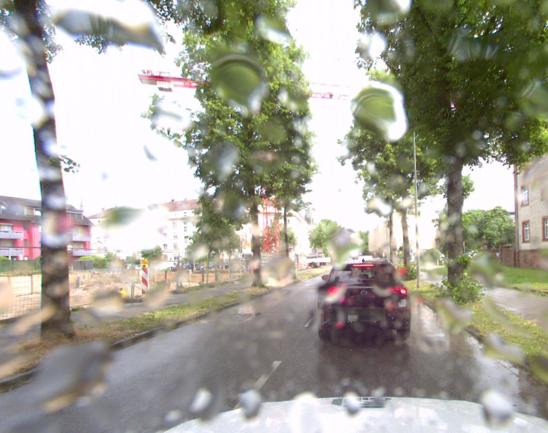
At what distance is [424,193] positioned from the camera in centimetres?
1931

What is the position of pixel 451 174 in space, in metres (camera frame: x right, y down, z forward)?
(5.53, -1.32, 10.59)

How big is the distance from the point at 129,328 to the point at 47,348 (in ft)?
6.43

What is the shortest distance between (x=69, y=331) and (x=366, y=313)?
210 inches

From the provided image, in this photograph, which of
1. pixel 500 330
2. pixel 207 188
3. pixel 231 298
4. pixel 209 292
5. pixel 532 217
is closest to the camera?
pixel 500 330

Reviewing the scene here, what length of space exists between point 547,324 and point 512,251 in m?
30.5

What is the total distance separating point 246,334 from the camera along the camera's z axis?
7.95 metres

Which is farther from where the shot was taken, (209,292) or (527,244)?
(527,244)

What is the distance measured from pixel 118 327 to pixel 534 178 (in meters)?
32.2

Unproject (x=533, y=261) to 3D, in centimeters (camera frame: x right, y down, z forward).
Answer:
(2248, 368, 2733)

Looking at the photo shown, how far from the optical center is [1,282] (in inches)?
2039

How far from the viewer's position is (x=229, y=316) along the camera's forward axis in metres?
11.1

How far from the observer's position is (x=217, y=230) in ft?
59.8

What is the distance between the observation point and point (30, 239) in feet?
237

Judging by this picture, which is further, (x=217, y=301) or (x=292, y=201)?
(x=292, y=201)

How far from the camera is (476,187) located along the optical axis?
851 inches

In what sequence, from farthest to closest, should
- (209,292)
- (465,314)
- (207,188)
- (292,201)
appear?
(292,201)
(207,188)
(209,292)
(465,314)

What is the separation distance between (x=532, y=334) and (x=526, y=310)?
305 centimetres

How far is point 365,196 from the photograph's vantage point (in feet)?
112

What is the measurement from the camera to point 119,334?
823 cm

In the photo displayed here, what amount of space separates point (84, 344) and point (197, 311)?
4505 mm

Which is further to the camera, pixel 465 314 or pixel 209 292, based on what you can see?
pixel 209 292

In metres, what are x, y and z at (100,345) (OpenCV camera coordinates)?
(-3.09, 2.42, 7.45)
